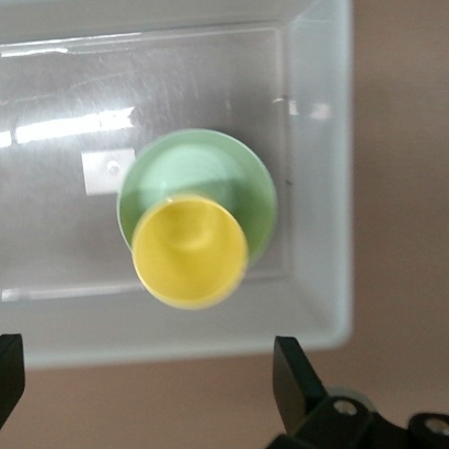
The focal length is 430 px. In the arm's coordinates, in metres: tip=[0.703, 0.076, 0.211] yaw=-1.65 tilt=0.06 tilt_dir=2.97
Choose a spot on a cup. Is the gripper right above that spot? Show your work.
Cup: at (195, 245)
Going straight down, the gripper lands at: (162, 254)
Error right in the image ≈ 0.025 m
Error up in the image ≈ 0.003 m
Image right, in the arm's axes = (cos(yaw), sin(yaw)) = (cos(-1.65), sin(-1.65)) = (-0.079, -0.997)
Image up, in the arm's axes = (-sin(yaw), cos(yaw)) = (0.997, -0.079)
Move = error right * image right + error up * image up = 0.025 * (-0.079, -0.997) + 0.003 * (0.997, -0.079) = (0.001, -0.025) m
Target = tip + move = (0.703, 0.076) + (0.001, -0.025) = (0.704, 0.051) m
Length of the move = sqrt(0.001^2 + (-0.025)^2) = 0.025 m
Lined up (within 0.02 m)? 0.025 >= 0.02, so no
